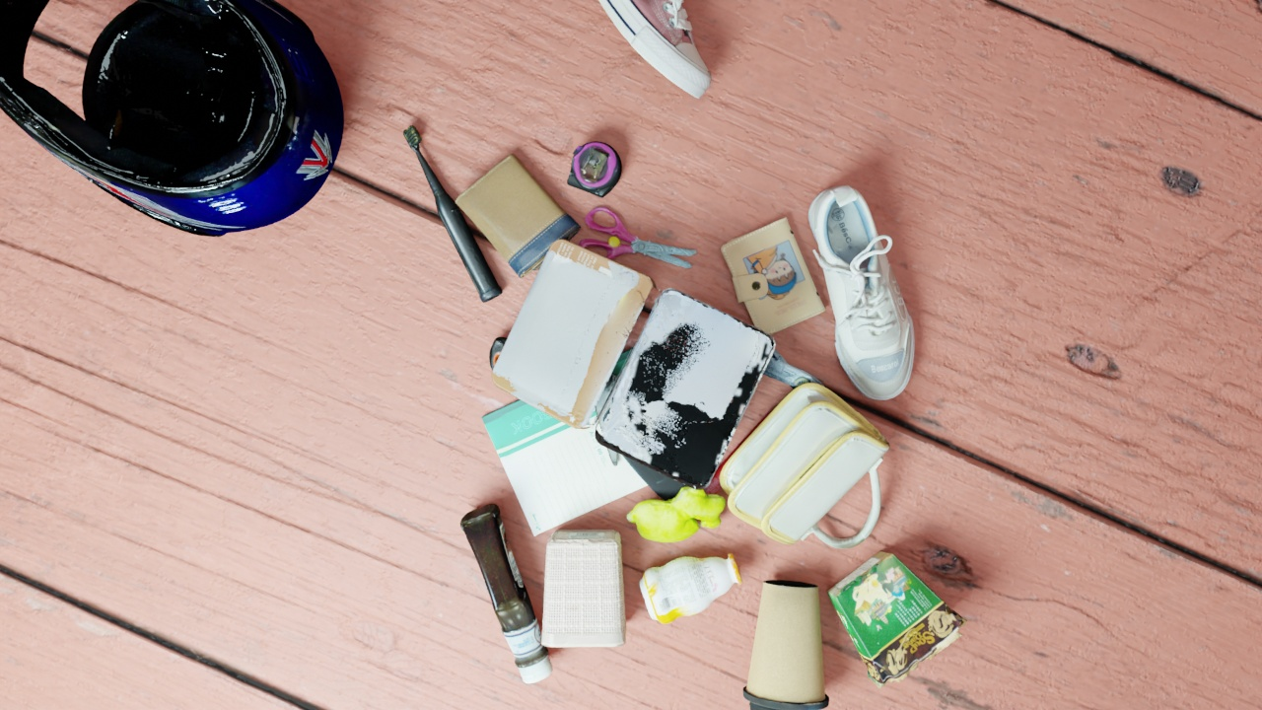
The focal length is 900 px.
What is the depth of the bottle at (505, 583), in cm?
99.3
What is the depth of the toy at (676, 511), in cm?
99.8
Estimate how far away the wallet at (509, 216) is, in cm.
100.6
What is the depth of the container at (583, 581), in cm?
98.8
